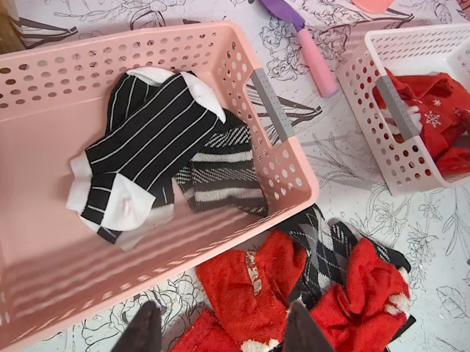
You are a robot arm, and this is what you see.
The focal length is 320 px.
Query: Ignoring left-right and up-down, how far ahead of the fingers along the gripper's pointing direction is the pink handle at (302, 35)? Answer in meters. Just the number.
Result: 0.424
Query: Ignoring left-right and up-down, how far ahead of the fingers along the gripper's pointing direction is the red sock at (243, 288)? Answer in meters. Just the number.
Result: 0.133
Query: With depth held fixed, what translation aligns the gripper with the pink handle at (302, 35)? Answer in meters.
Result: 0.115 to the right and 0.008 up
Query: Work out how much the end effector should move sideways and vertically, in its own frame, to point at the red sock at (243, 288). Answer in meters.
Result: 0.016 to the right and 0.149 down
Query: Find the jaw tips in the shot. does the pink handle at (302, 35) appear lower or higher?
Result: higher
